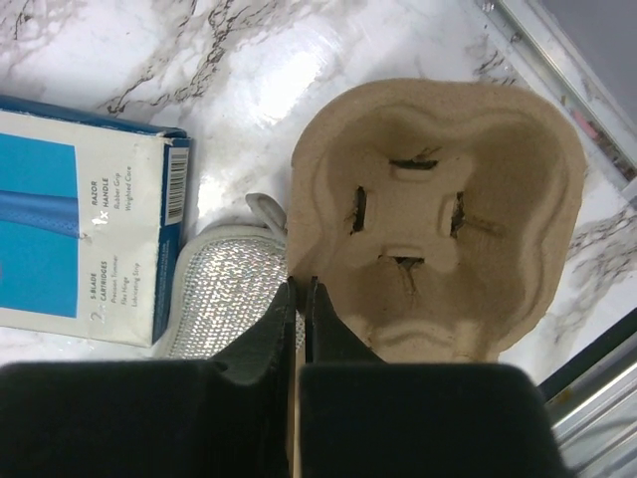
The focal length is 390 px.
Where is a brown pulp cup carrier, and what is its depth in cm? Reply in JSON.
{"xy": [436, 191], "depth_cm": 18.2}
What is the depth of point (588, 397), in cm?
26.7
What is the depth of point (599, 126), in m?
0.232
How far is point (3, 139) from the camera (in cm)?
17.9
